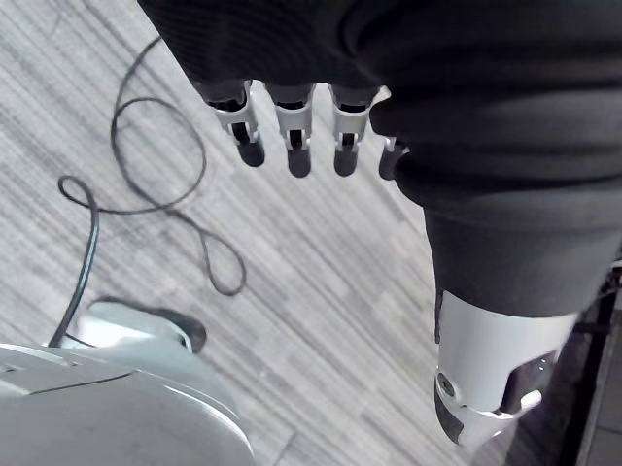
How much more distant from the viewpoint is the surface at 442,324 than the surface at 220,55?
around 30 mm
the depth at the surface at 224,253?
around 601 mm
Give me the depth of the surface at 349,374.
around 711 mm
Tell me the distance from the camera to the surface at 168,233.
around 553 mm
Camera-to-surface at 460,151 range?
around 62 mm
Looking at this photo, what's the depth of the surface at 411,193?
around 77 mm
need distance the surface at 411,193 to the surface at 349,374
around 716 mm
